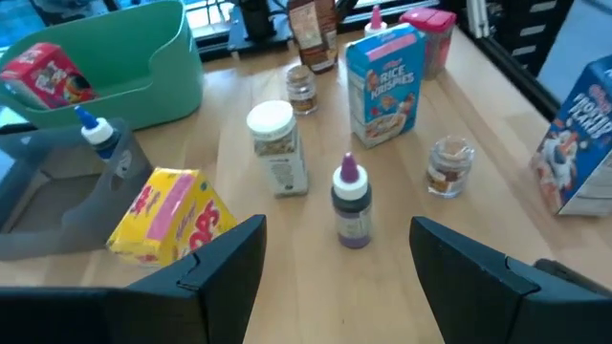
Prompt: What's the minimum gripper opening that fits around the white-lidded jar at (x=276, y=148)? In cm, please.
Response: 4.6

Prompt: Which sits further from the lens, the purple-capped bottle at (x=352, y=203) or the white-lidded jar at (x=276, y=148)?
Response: white-lidded jar

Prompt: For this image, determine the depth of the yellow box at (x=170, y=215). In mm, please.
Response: 219

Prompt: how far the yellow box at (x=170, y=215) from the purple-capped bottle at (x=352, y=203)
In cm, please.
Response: 13.8

